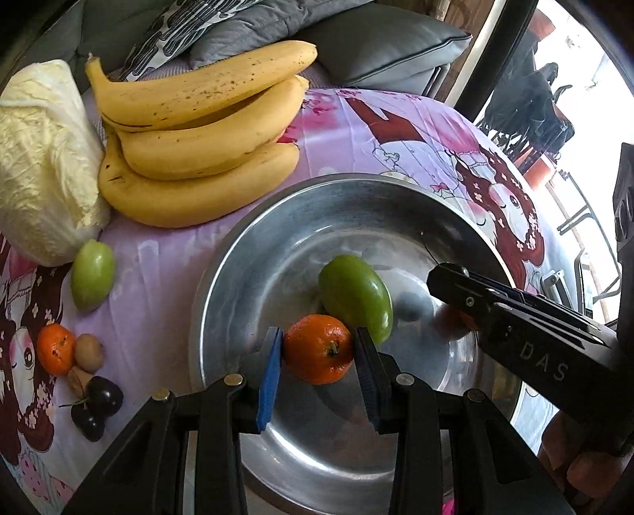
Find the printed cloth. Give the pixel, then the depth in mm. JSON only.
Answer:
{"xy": [166, 269], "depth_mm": 149}

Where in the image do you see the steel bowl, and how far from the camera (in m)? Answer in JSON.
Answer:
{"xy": [222, 277], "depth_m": 0.124}

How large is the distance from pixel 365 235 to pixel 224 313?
0.380 ft

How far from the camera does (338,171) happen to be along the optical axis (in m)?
0.211

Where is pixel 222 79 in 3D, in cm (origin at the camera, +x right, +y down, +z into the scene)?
(-6.2, -12.7, 11.4)

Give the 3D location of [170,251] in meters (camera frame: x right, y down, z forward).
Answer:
(-0.106, -0.016, 0.154)

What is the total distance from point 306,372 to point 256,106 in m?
0.180

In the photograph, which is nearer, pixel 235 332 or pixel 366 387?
pixel 366 387

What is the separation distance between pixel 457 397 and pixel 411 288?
0.110m

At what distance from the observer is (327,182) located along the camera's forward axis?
0.156m

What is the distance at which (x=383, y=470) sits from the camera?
0.376ft

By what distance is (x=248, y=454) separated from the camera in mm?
92

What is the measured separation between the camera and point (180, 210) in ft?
0.491

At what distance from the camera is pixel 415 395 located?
6.8 cm

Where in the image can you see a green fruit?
[93,275]

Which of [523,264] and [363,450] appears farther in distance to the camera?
[523,264]

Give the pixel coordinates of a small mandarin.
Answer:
(55, 348)

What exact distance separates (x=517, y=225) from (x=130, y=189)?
0.394m

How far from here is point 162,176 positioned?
131 millimetres

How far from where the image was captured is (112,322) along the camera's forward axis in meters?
0.126

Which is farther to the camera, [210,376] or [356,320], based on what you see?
[356,320]
